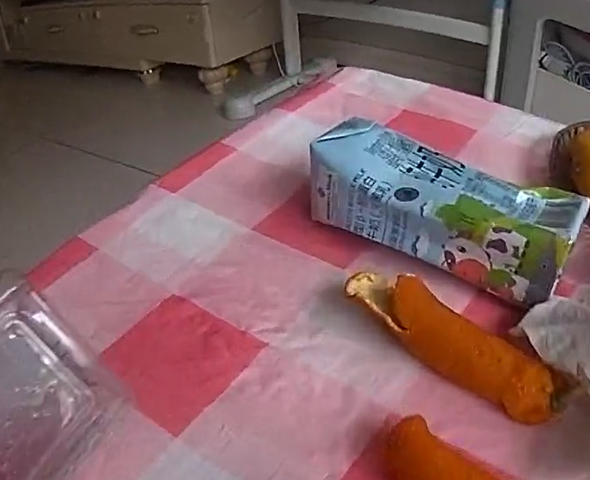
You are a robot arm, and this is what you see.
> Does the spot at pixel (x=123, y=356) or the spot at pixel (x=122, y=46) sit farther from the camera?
spot at pixel (x=122, y=46)
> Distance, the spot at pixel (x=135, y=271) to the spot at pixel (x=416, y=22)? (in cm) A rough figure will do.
120
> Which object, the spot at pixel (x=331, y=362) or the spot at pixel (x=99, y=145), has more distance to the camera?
spot at pixel (x=99, y=145)
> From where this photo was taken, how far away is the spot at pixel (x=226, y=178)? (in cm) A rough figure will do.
31
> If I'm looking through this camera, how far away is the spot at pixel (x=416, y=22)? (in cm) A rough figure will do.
125
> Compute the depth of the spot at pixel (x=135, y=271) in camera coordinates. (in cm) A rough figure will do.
26
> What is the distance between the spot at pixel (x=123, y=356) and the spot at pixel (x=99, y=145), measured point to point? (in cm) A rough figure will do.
131
